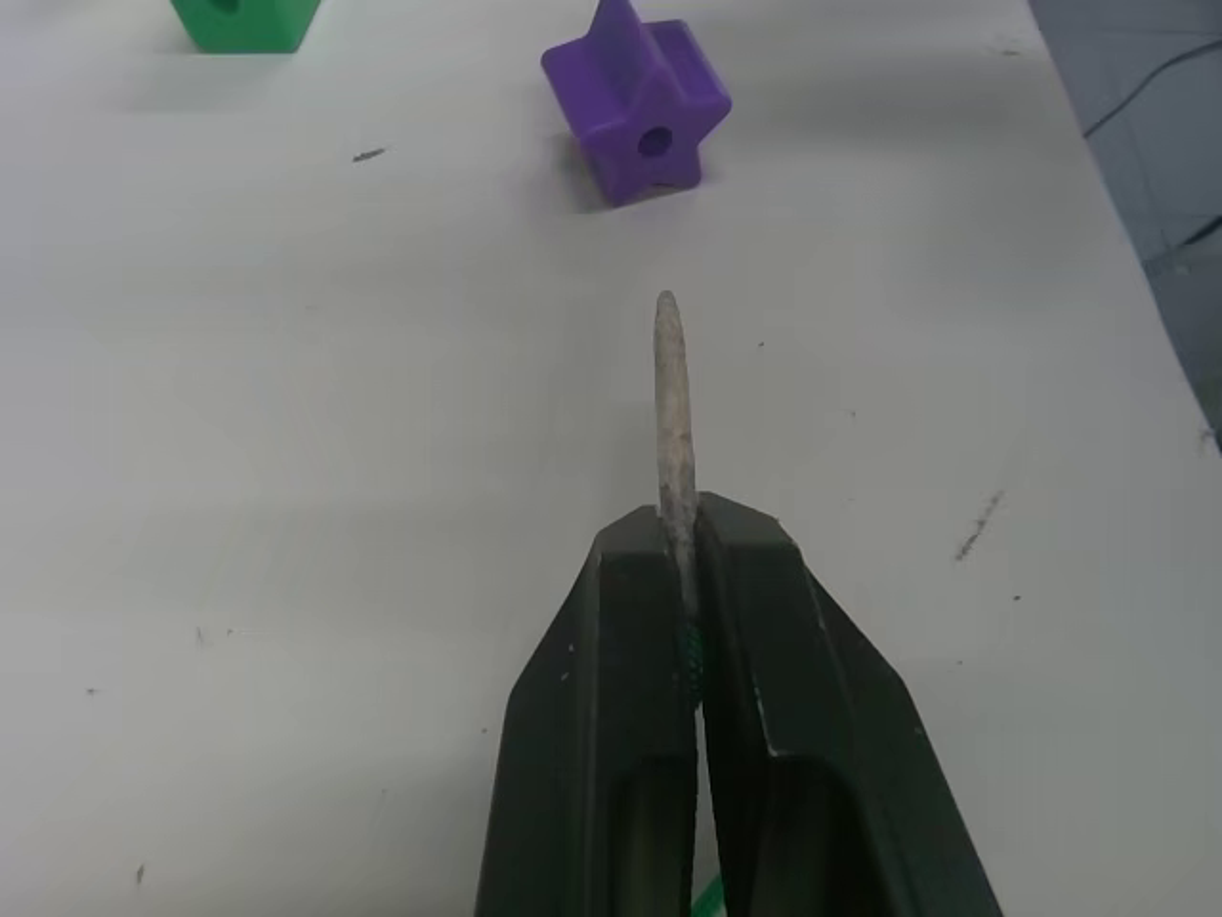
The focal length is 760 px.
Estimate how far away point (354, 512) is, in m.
0.128
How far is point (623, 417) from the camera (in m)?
0.135
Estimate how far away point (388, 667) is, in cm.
11.4
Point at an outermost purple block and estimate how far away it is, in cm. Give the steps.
Position in the image: (638, 90)
Opposite edges: (573, 129), (707, 64)
Size in the image = √((707 − 573)² + (129 − 64)²) = 149 px
Actual size ≈ 3.1 cm
Distance = focal length × actual size / size in the image = 760 × 3.1 / 149 = 15.8 cm
